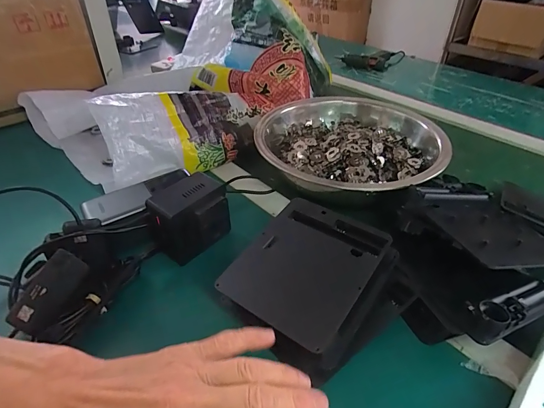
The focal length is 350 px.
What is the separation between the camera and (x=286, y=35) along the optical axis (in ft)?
2.04

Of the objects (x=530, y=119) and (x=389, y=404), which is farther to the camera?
(x=530, y=119)

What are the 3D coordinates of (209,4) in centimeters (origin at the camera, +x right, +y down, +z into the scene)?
(-12.5, -39.8, 69.4)

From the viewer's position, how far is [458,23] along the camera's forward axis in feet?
5.65

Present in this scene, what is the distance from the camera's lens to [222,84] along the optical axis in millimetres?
687

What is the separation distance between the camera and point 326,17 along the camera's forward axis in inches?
93.28

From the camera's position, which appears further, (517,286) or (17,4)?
(17,4)

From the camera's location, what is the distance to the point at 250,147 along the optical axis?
0.55 metres

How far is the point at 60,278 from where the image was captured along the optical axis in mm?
302

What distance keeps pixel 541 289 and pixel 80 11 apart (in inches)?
32.47

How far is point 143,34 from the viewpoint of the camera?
1277 millimetres

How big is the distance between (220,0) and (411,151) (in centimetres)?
47.2

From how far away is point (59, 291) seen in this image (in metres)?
0.30

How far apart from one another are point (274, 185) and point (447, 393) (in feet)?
0.96

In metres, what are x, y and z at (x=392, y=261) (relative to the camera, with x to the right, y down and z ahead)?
(0.112, 0.053, 0.323)

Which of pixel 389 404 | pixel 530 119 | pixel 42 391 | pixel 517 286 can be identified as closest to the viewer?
pixel 42 391

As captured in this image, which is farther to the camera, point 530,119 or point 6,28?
point 530,119

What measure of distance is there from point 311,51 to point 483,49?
4.812ft

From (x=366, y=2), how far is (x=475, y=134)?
6.525 ft

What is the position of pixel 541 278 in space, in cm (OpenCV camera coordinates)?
(25.1, 6.9, 32.5)

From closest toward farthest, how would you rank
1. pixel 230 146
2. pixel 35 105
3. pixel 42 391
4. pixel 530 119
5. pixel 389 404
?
pixel 42 391 → pixel 389 404 → pixel 230 146 → pixel 35 105 → pixel 530 119

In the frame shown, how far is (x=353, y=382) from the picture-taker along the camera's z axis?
0.27m

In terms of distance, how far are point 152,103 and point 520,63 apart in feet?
6.18
